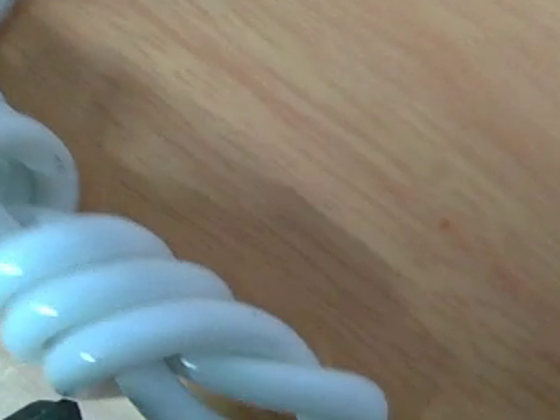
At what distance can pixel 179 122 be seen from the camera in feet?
0.406

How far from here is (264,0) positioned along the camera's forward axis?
4.74 inches

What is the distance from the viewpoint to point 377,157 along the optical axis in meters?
0.115

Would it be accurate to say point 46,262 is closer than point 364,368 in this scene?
Yes

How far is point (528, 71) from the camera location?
4.32 inches

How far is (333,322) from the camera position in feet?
0.383

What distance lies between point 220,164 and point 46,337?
0.043 metres

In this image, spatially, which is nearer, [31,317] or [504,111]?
[31,317]

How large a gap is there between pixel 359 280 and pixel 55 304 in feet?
0.156

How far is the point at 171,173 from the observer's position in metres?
0.124

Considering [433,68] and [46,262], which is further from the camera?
[433,68]

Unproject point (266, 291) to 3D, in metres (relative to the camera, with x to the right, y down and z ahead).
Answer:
(-0.002, 0.013, 0.119)

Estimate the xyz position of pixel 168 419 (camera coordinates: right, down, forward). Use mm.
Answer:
(-14, 26, 92)

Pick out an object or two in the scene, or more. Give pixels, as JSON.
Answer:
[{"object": "curly cord", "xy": [111, 300]}]

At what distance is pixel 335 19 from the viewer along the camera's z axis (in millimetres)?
117

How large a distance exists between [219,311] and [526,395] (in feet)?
0.170

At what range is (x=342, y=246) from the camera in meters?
0.116
